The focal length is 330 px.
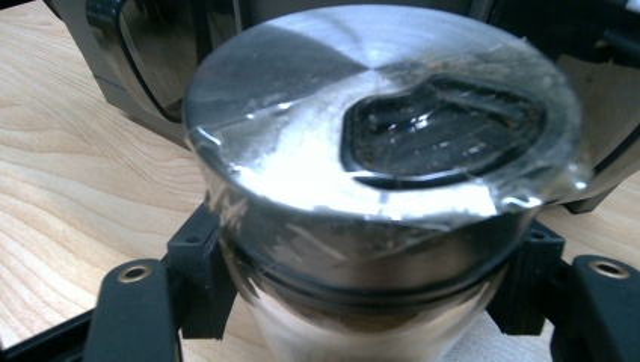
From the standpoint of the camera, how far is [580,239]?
0.146m

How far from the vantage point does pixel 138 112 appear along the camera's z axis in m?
0.194

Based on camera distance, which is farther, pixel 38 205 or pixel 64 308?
pixel 38 205

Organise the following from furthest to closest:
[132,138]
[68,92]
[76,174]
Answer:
[68,92] > [132,138] > [76,174]

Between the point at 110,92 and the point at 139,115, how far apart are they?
2.0 centimetres

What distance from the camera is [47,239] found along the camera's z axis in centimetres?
14.0

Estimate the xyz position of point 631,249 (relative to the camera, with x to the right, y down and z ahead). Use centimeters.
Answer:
(13.7, 3.0, 14.3)

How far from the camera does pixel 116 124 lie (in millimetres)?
199

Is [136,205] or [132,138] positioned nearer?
[136,205]

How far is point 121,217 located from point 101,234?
1.0cm

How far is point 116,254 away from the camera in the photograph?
0.448 ft

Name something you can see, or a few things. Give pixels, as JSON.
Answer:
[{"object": "spice jar", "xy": [378, 187]}]

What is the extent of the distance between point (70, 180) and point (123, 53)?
0.090 m

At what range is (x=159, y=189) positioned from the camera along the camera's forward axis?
0.531 feet

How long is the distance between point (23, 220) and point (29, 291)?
0.040 meters

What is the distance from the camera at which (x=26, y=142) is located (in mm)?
184

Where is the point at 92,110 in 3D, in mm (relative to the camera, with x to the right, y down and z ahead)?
(-145, -45, 208)

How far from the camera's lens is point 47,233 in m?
0.142
